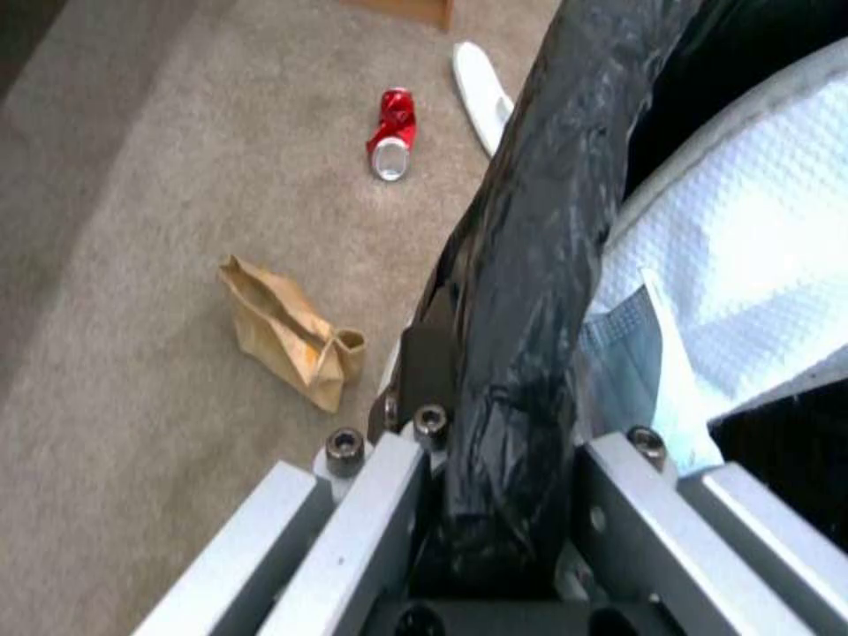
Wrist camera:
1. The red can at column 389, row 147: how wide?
5.9 centimeters
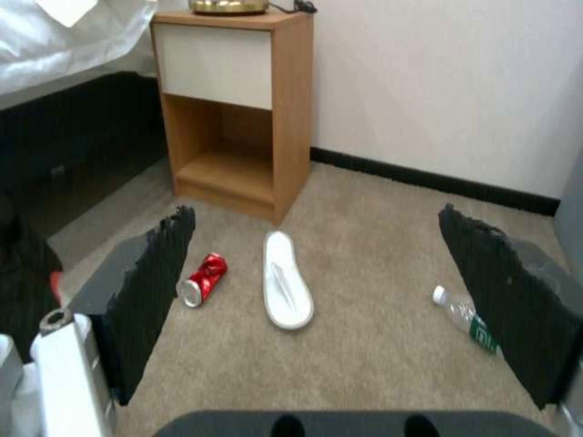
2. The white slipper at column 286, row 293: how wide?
9.2 centimeters
